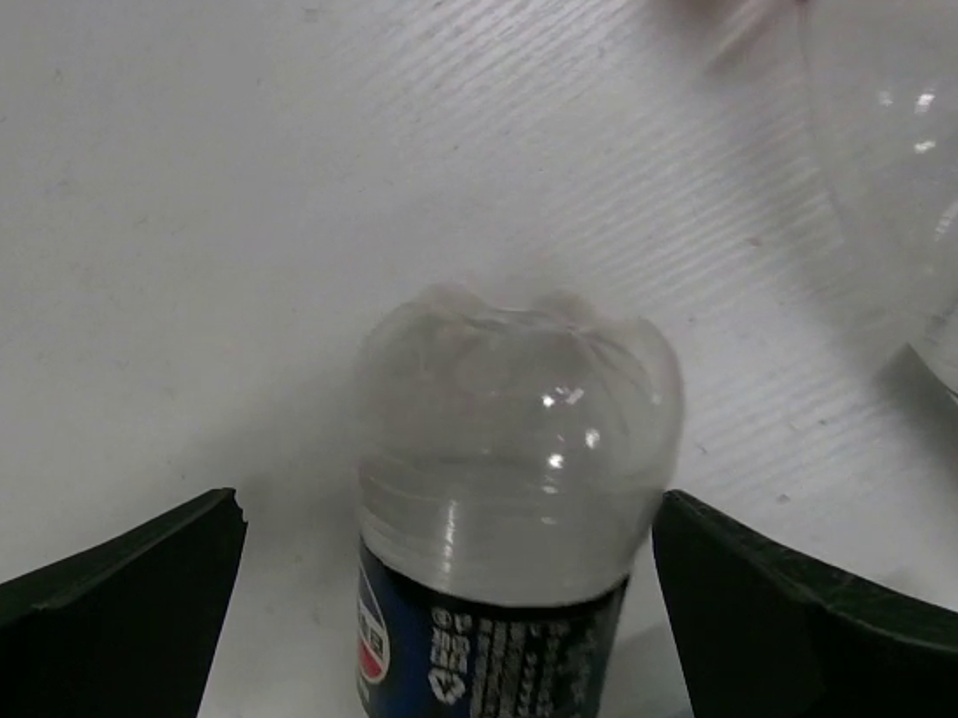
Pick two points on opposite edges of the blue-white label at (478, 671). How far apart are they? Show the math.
Actual size ≈ 4.9 cm
Endpoints: (359, 655), (600, 689)
Size in the image = √((600 − 359)² + (689 − 655)²) = 243 px
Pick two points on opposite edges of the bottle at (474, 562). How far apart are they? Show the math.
Actual size ≈ 5.5 cm
Endpoints: (360, 562), (631, 562)
Size in the image = 631 − 360 = 271 px
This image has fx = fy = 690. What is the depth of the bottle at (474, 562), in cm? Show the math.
Distance from the camera = focal length × actual size ÷ size in the image = 690 × 5.5 ÷ 271 = 14.0 cm
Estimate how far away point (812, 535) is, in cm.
17.0
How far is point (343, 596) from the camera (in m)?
0.183
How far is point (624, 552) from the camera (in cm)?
14.1
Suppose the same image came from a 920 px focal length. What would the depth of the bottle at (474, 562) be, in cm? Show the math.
Distance from the camera = focal length × actual size ÷ size in the image = 920 × 5.5 ÷ 271 = 18.7 cm
